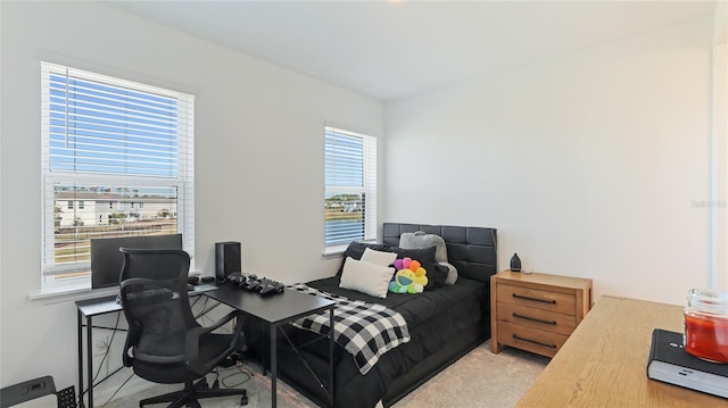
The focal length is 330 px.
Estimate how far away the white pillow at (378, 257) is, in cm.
315.3
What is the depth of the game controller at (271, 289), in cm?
234.0
